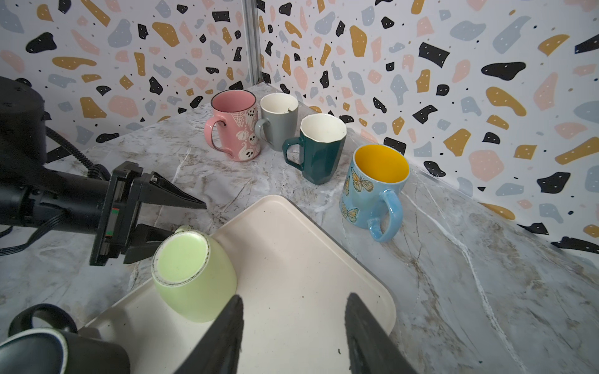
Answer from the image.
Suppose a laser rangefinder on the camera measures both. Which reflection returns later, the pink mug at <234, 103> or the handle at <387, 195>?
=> The pink mug
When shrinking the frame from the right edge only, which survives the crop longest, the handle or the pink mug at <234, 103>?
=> The pink mug
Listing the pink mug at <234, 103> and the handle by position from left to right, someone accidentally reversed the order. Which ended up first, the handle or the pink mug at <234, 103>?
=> The handle
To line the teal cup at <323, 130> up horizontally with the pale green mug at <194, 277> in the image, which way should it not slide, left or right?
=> Right
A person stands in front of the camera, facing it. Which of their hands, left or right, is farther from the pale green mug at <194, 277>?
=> Left
